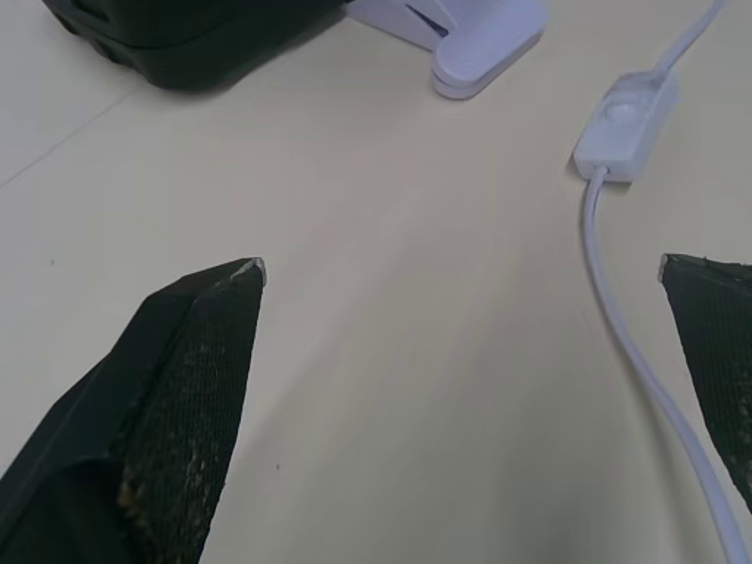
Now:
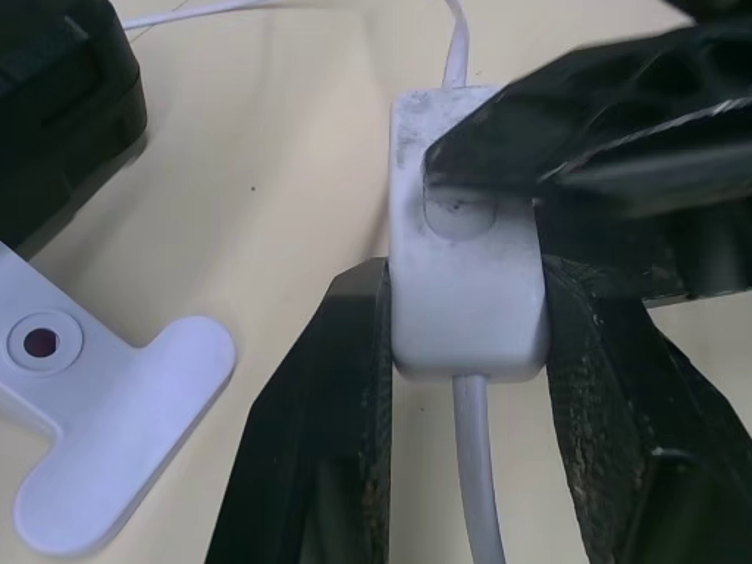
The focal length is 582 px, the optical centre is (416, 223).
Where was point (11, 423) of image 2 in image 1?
[408, 47]
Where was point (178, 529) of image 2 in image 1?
[510, 99]
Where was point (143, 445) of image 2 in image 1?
[497, 45]
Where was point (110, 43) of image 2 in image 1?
out of view
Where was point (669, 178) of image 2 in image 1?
out of view
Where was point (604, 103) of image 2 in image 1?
out of view
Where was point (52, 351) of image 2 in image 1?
out of view
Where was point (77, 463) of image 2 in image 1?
[464, 41]
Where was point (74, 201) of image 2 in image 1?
out of view
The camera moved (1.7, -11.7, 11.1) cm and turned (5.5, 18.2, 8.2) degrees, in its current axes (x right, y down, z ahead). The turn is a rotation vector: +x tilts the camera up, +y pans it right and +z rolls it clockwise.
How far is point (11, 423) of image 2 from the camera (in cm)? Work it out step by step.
Match in image 1: (408, 47)
Lens distortion: too large to triangulate
Estimated depth ≈ 17.9 cm
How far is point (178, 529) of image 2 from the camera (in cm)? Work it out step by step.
Match in image 1: (510, 99)
Lens distortion: small
With the camera's turn undone = (510, 99) rotated by (-5.5, -18.2, -8.2) degrees = (309, 158)
Shift in y = 158 - 529 = -371 px
Pixels from centre = 158 - 223 = -65 px
Depth = (focal length × move down - pixels from centre × move ahead) / shift = (582 × (-11.7) - (-65) × 11.1) / (-371) = (-6809.4 - (-721.5)) / (-371) = -6087.9 / (-371) = 16.4 cm
